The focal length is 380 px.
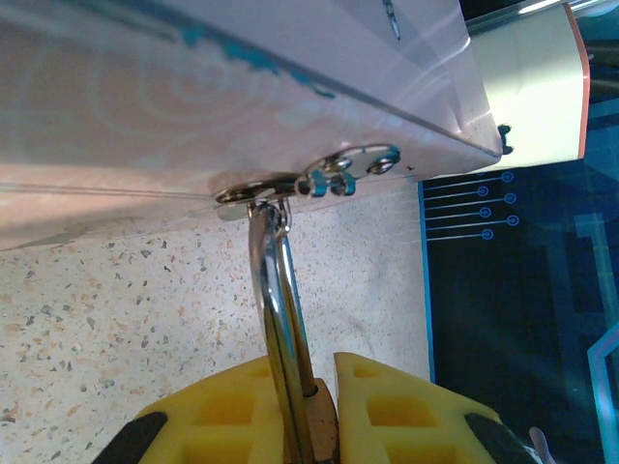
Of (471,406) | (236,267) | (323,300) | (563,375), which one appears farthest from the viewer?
(563,375)

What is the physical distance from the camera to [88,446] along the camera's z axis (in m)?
0.122

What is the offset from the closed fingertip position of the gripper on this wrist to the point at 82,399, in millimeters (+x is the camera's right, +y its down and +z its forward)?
(-75, 21, 29)

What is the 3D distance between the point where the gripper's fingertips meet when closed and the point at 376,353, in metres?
0.286

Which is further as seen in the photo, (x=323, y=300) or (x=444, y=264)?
(x=444, y=264)

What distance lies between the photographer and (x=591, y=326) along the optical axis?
1.685 ft

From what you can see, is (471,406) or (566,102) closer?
(471,406)

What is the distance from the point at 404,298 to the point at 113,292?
383 mm

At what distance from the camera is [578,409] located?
1.643 ft

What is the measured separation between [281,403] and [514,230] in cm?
61.8

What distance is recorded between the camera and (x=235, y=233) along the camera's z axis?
0.648 ft

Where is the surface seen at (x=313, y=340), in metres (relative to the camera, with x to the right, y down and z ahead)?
(0.003, 0.074, 0.257)

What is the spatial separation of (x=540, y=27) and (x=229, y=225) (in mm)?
381

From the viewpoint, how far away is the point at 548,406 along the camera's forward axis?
51.8 centimetres

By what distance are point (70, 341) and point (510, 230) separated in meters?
0.615

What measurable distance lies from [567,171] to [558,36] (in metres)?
0.281

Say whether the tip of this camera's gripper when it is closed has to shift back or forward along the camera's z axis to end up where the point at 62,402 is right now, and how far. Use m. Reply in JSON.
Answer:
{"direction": "forward", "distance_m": 0.023}

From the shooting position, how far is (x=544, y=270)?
55.6 centimetres

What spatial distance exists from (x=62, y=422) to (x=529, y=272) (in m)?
0.608

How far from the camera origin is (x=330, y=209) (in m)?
0.303

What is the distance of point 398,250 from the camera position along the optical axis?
465 millimetres

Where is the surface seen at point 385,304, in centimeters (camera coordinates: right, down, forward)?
(8.0, 7.8, 39.8)

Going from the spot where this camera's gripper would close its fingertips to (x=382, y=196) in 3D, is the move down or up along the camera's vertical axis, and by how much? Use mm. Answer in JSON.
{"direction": "up", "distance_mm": 74}

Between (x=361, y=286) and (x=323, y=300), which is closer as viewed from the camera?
(x=323, y=300)

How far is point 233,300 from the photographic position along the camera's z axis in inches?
7.54

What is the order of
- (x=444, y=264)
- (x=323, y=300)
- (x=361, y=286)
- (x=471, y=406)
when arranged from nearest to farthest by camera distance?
(x=471, y=406) → (x=323, y=300) → (x=361, y=286) → (x=444, y=264)

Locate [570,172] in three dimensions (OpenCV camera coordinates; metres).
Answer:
(0.396, -0.090, 0.566)
